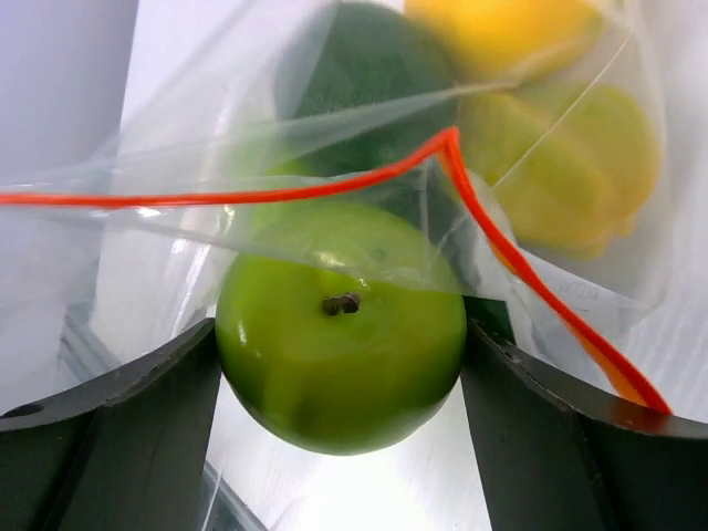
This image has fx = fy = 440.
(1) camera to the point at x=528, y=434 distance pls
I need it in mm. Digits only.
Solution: 93
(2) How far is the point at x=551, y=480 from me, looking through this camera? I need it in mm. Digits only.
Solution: 82
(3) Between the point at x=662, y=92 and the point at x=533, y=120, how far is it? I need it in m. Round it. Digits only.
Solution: 0.05
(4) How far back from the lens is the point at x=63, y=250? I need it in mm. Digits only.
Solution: 542
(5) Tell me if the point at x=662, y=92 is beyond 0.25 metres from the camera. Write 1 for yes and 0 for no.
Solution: 0
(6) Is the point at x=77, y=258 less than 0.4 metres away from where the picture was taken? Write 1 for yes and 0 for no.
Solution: 0
